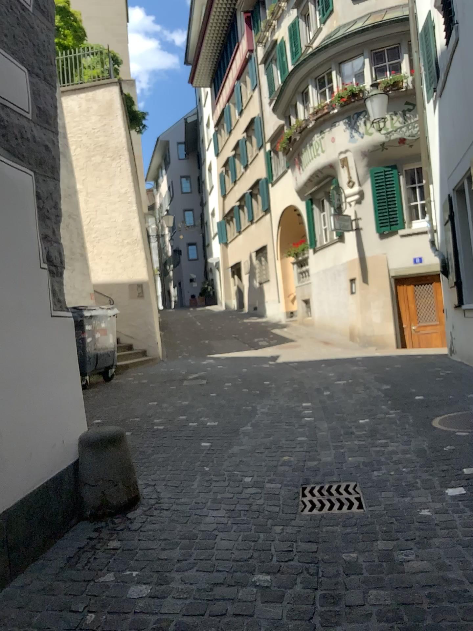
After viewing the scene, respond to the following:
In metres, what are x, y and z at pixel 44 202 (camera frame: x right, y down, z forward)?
(-1.14, -0.66, 3.14)

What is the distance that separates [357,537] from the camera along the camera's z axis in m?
2.66

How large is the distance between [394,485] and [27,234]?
104 inches

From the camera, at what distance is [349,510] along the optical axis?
3.01m

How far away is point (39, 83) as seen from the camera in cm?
319

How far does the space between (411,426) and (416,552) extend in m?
2.25

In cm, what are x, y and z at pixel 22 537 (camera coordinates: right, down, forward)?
(-105, 109, 259)

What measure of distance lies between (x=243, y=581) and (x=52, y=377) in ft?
5.06

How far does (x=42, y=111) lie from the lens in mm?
3182

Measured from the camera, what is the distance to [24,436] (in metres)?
2.71

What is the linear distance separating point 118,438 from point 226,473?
0.88 metres

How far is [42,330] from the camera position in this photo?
2.98m

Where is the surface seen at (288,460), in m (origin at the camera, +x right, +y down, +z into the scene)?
(0.38, 1.09, 3.95)

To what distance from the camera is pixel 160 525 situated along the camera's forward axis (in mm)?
2947

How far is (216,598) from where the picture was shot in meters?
2.21

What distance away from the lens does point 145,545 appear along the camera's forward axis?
2729 mm

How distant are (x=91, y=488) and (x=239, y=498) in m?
0.89
